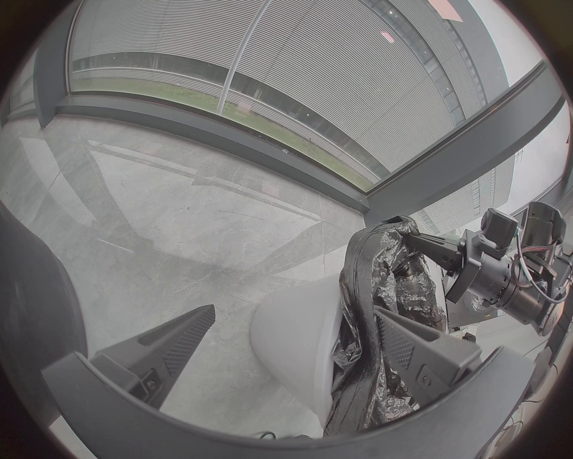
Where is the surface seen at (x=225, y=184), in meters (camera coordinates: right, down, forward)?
(-0.156, -0.118, 0.375)

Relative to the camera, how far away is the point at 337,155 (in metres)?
0.517

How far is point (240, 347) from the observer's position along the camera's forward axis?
0.252 metres

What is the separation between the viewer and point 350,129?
42.0cm

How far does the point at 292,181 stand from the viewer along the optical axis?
0.509 meters

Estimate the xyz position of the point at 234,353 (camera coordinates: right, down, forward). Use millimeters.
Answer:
(-100, 236, 241)

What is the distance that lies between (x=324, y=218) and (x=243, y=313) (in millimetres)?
381

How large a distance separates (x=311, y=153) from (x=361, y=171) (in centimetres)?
22.3

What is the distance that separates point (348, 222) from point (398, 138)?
36.3 cm

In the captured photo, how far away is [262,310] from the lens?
0.291 metres

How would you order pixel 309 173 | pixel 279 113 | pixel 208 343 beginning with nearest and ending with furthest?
pixel 208 343
pixel 279 113
pixel 309 173

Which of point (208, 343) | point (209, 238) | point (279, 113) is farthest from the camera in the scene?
point (279, 113)

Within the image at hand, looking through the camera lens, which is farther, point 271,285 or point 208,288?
point 271,285

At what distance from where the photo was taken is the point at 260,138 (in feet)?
1.465

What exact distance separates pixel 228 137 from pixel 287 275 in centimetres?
40.7

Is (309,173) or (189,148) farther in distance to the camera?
(309,173)

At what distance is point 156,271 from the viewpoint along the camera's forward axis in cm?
22.9

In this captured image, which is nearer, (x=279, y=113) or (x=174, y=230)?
(x=174, y=230)

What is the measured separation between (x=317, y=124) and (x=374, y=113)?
0.597ft

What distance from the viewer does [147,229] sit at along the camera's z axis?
24.3cm

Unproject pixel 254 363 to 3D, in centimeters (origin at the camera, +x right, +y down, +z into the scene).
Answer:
(-6.4, 26.7, 24.8)

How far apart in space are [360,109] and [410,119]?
0.593 feet

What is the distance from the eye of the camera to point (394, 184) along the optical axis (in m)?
0.549
